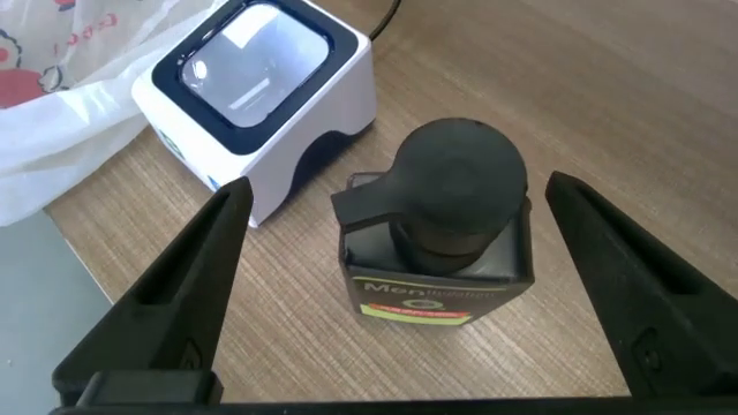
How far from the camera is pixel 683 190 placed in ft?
0.765

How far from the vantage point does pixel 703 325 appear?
67mm

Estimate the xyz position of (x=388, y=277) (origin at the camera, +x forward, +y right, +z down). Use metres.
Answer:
(0.117, 0.006, 0.022)

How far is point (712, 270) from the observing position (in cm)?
21.1

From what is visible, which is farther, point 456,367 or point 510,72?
point 510,72

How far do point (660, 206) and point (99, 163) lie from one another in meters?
0.349

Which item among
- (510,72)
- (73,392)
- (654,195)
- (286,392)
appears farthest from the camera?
(510,72)

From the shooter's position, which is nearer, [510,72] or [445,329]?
[445,329]

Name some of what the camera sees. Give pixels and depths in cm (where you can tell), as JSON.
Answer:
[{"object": "black cap", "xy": [454, 183]}, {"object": "scanner", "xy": [255, 98], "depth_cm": 19.4}, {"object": "bottle", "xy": [444, 259], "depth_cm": 10.2}]

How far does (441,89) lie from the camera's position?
0.888 ft

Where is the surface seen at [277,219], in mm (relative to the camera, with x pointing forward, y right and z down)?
(229, -54, 9)

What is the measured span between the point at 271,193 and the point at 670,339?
0.587 feet

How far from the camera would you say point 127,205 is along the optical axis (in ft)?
0.772

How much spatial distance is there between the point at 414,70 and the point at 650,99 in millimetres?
168

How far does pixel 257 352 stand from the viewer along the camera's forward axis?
0.198 m

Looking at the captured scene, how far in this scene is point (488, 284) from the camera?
0.376 ft

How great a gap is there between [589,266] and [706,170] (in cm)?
21.7

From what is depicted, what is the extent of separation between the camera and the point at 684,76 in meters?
0.276
